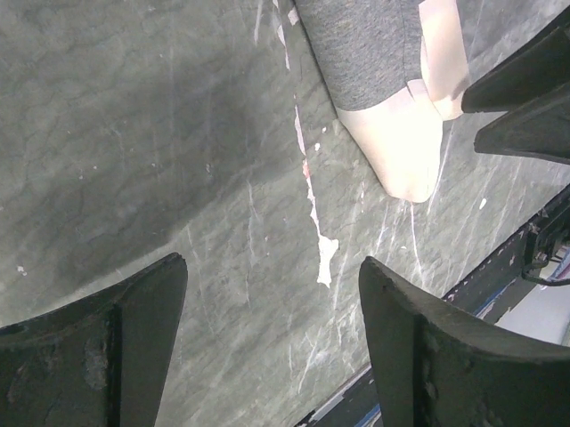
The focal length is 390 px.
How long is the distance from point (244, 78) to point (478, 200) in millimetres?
245

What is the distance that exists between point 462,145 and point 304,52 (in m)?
0.160

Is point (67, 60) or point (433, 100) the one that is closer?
point (67, 60)

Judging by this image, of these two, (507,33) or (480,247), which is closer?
(507,33)

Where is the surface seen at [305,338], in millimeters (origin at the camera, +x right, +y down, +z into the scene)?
(13, 79, 243)

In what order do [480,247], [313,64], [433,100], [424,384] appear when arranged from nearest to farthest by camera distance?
[424,384], [313,64], [433,100], [480,247]

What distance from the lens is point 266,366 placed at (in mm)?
231

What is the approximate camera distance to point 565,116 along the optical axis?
0.546 feet

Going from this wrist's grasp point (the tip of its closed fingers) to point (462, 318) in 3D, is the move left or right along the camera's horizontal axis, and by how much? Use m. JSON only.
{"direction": "right", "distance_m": 0.046}

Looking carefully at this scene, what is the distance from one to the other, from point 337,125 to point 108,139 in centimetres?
11.0

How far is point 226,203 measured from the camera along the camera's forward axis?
173 mm

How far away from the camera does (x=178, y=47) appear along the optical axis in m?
0.137

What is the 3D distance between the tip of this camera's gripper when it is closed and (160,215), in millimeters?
49

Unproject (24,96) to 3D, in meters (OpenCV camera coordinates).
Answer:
(-0.079, -0.036, 0.116)

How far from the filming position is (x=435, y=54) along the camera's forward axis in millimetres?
204

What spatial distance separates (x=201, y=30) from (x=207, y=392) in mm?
179

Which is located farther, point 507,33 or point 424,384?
point 507,33

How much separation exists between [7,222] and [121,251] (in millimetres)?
39

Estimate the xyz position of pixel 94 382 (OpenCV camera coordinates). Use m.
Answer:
(-0.039, 0.035, 0.079)

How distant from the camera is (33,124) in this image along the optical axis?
0.392ft

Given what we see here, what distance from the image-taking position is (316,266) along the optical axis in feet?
0.736

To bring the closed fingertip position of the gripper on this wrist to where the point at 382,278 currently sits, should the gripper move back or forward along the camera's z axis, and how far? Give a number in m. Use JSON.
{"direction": "back", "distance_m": 0.035}

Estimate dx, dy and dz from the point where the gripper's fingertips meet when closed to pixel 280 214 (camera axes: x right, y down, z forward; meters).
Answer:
(0.003, -0.018, 0.045)

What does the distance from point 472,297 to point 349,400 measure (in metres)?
0.170

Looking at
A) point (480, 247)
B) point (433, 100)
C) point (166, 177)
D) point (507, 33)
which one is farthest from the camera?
point (480, 247)

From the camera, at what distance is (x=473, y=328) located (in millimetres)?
79

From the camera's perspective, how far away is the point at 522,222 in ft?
1.298
